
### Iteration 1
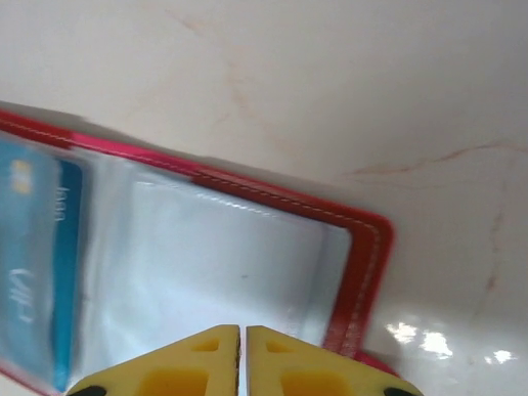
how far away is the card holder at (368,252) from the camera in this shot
About 4.4 inches

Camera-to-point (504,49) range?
About 3.8 inches

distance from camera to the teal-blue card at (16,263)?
About 5.2 inches


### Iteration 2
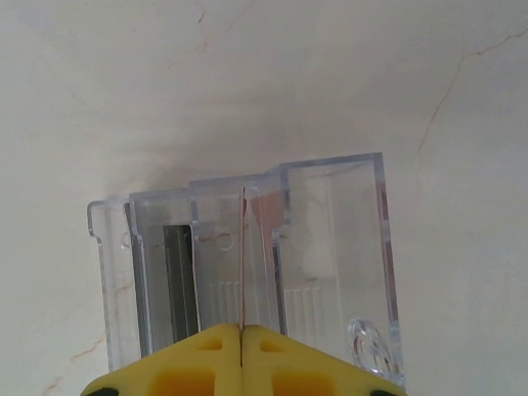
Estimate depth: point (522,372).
About 7.3 inches


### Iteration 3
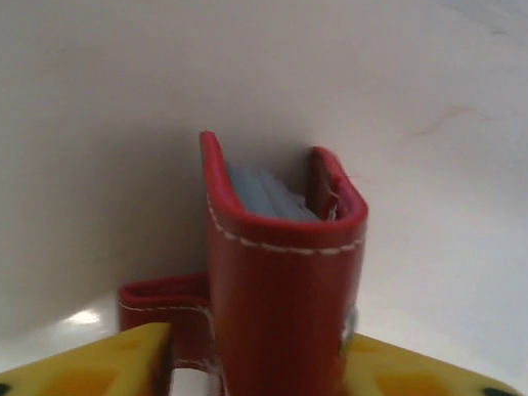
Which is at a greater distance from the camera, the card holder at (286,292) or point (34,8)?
Point (34,8)

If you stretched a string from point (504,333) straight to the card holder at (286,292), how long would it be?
About 8.3 inches

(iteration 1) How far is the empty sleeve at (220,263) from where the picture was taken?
About 4.8 inches

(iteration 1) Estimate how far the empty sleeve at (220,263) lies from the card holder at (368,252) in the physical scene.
About 1.7 inches

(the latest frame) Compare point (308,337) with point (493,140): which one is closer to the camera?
Point (308,337)

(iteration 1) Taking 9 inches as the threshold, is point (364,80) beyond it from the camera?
No

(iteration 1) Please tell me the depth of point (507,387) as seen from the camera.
About 4.3 inches

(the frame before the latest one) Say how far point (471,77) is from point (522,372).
About 5.3 inches

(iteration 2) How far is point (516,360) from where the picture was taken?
About 7.3 inches

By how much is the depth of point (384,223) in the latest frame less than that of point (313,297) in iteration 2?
1.3 inches

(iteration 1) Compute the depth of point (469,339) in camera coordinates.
About 4.3 inches

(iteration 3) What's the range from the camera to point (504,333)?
About 8.6 inches

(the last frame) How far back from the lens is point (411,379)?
About 2.9 inches

